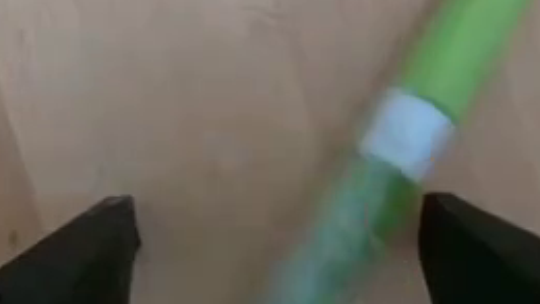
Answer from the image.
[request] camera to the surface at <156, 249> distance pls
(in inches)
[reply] 4.0 inches
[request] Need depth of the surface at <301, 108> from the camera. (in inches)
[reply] 4.0 inches
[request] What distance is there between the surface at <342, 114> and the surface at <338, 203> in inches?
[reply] 0.5 inches
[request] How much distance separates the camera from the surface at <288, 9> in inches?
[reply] 4.0 inches
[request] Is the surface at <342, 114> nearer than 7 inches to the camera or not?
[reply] yep
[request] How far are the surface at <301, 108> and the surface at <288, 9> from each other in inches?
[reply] 0.6 inches
